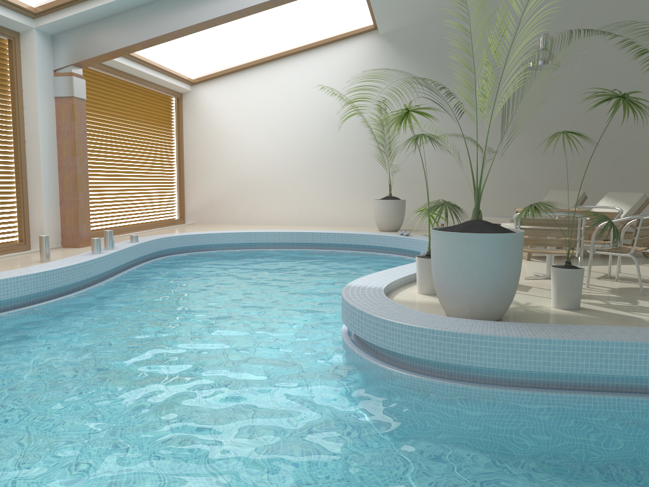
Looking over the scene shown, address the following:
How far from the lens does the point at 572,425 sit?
9.51 feet

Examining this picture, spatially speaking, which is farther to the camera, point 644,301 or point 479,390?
point 644,301

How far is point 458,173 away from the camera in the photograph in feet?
39.7

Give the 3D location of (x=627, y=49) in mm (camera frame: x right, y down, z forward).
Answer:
(6077, -3901, 11286)

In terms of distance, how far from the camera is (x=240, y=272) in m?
7.77

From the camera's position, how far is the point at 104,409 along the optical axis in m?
3.08

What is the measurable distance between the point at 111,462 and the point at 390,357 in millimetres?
1985

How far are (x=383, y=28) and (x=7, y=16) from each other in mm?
7103

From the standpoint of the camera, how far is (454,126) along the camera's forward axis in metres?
12.0

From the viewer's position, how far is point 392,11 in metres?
10.7

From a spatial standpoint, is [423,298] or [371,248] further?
[371,248]

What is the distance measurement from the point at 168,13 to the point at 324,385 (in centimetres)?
624

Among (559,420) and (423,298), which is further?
(423,298)

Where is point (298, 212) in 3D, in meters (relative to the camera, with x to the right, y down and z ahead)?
(-0.58, -0.71, 12.79)

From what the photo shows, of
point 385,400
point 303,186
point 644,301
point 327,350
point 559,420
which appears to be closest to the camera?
point 559,420

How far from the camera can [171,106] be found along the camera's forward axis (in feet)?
42.6

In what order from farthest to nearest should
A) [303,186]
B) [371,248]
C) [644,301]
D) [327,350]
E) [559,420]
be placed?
[303,186], [371,248], [644,301], [327,350], [559,420]

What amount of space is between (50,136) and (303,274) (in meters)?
4.16

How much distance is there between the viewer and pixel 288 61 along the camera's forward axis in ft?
40.9

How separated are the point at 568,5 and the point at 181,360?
11075 mm

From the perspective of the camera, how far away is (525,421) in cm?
294

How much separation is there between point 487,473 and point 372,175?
33.8 ft

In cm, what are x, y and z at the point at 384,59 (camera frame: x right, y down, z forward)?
(129, -395, 1211)
